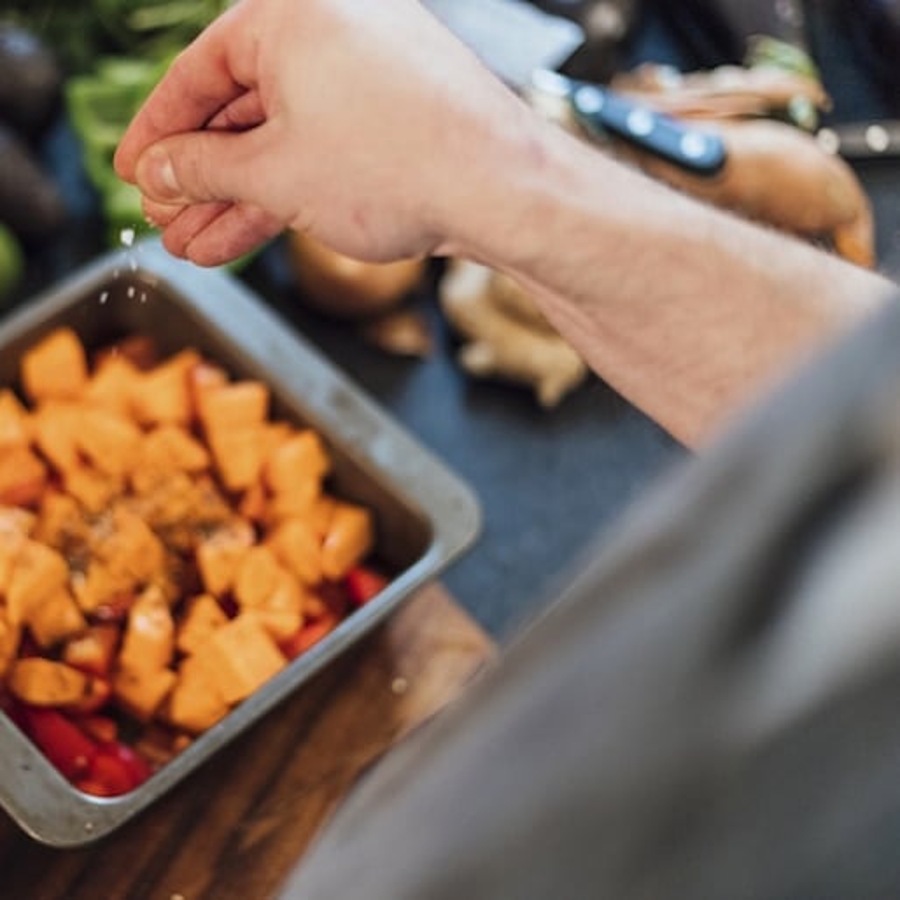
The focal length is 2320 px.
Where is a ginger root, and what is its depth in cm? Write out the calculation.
Location: (508, 333)
Endpoints: (445, 274), (568, 393)
Size in pixels = sqrt((568 - 445)**2 + (393 - 274)**2) = 171 px
True size ~ 7.4 cm
Depth = focal length * true size / size in pixels = 2320 * 7.4 / 171 = 100.4 cm
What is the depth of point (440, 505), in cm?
87.6
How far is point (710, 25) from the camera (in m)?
1.122
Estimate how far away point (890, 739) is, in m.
0.457
